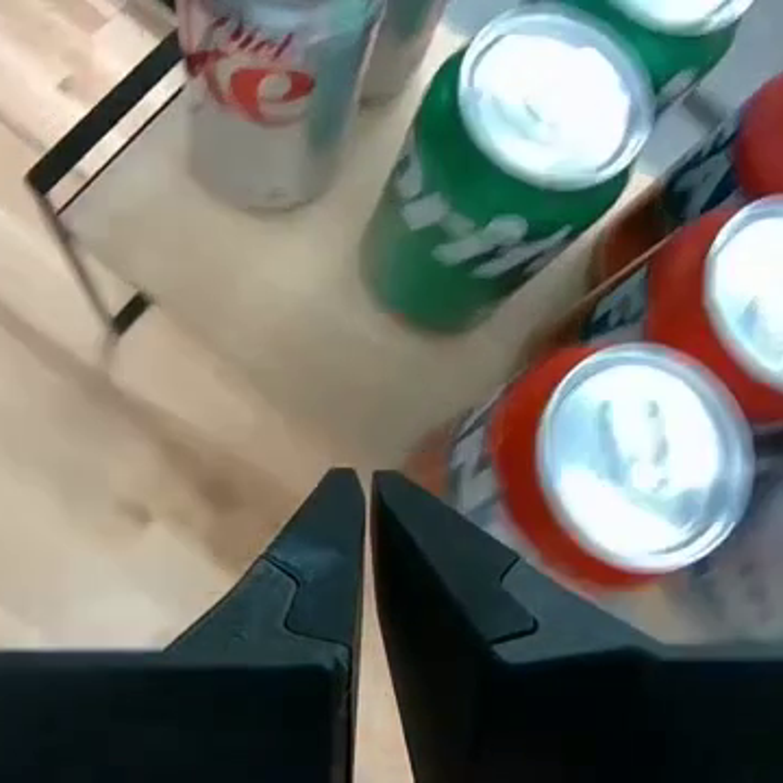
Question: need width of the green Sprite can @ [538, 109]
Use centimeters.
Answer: 5.9 cm

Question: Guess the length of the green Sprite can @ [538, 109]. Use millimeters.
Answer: Roughly 123 mm at its longest.

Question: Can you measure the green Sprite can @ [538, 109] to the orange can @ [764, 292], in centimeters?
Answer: roughly 7.7 cm

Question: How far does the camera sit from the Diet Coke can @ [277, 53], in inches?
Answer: Roughly 8.1 in from the viewpoint.

